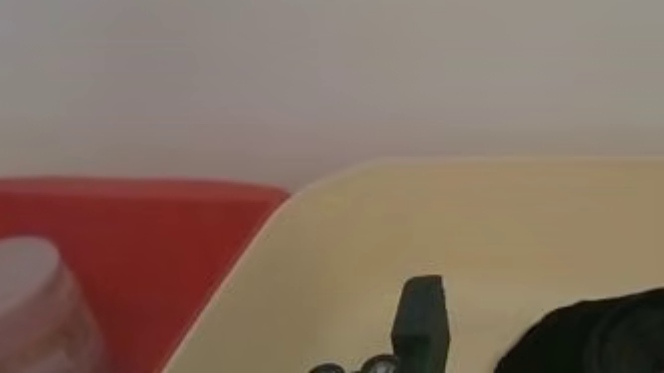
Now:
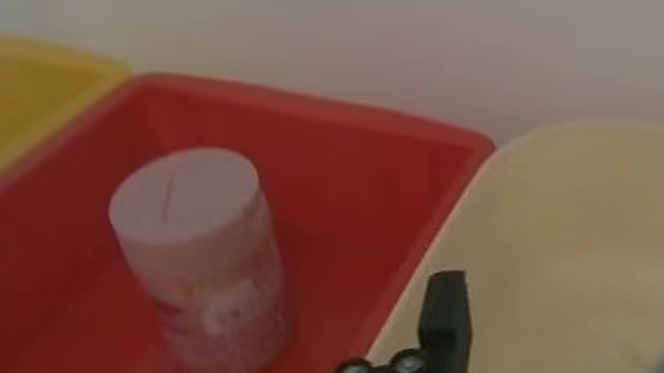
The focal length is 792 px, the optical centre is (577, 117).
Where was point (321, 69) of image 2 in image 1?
[149, 158]
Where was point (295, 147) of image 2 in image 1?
[114, 229]
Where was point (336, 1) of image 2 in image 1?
[147, 92]
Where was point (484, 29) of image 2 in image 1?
[284, 93]
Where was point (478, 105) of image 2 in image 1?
[297, 164]
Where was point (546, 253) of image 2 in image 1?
[356, 281]
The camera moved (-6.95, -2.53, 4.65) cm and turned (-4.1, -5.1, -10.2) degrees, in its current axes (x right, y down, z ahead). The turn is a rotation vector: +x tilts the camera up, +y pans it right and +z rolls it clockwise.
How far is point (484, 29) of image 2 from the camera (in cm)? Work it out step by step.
Same point in image 1: (284, 93)
Lens distortion: small
Without the rotation = (284, 93) rotated by (4.1, 5.1, 10.2) degrees = (373, -7)
Shift in x = 373 - 484 = -111 px
Pixels from centre = 373 - 577 = -204 px
Depth = (focal length * move right - pixels from centre * move ahead) / shift = (792 * (-6.95) - (-204) * 4.65) / (-111) = (-5504.4 - (-948.6)) / (-111) = -4555.8 / (-111) = 41.0 cm
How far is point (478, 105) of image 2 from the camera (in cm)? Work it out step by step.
Same point in image 1: (297, 164)
Lens distortion: small
Without the rotation = (297, 164) rotated by (4.1, 5.1, 10.2) degrees = (375, 64)
Shift in x = 375 - 478 = -103 px
Pixels from centre = 375 - 577 = -202 px
Depth = (focal length * move right - pixels from centre * move ahead) / shift = (792 * (-6.95) - (-202) * 4.65) / (-103) = (-5504.4 - (-939.3)) / (-103) = -4565.1 / (-103) = 44.3 cm
